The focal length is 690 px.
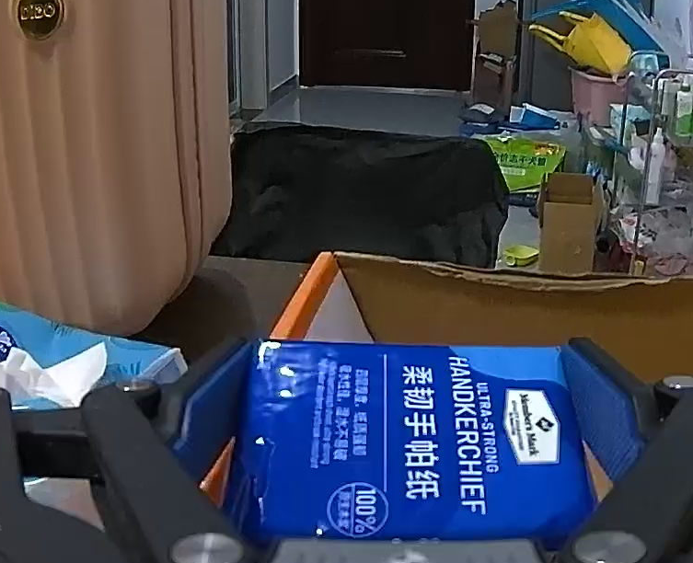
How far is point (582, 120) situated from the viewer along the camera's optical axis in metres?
2.422

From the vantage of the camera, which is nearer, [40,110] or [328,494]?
[328,494]

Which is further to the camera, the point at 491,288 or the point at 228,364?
the point at 491,288

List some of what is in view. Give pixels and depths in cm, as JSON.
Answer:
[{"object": "blue handkerchief pack", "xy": [415, 443], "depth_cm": 11.8}]

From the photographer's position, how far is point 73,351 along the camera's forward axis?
282 millimetres

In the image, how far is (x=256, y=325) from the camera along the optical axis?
37.6 centimetres

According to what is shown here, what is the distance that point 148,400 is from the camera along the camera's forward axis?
10.8cm

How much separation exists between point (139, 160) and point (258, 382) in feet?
0.644

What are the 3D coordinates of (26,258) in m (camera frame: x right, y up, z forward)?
(-0.158, 0.007, 0.314)

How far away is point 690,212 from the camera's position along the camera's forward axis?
5.817ft

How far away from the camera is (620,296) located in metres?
0.276

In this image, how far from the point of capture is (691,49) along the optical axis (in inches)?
76.21

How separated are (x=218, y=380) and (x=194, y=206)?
24.2cm

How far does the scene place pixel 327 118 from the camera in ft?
12.911

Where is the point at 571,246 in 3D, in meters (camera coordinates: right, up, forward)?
(0.642, 0.093, 1.908)

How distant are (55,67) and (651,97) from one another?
1.737m

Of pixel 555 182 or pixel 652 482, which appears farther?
pixel 555 182

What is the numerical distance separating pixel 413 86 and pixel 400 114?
0.543 metres
